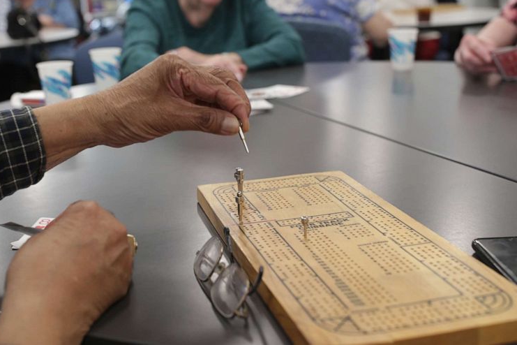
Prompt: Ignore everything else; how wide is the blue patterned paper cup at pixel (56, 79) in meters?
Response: 0.07 m

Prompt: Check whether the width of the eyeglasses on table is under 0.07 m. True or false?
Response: false

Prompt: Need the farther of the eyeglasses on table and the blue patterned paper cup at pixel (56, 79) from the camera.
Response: the blue patterned paper cup

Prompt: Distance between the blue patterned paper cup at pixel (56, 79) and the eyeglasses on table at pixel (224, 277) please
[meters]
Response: 0.97 m

